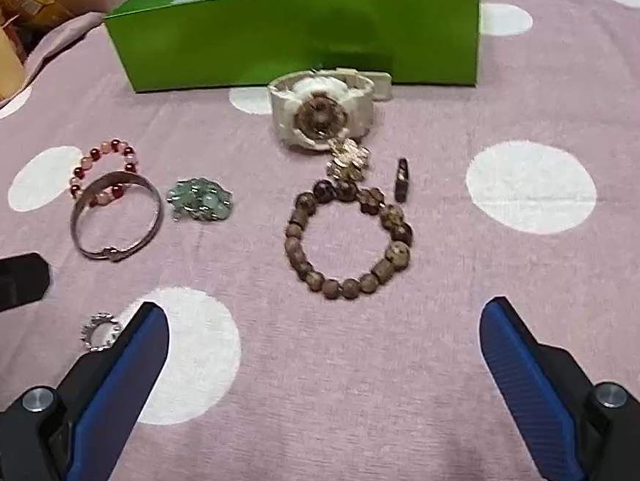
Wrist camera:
camera range to the white watch at pixel [319, 107] - 246 mm
the white watch at pixel [319, 107] breadth - 40 mm
length estimate for the white watch at pixel [319, 107] - 58 mm
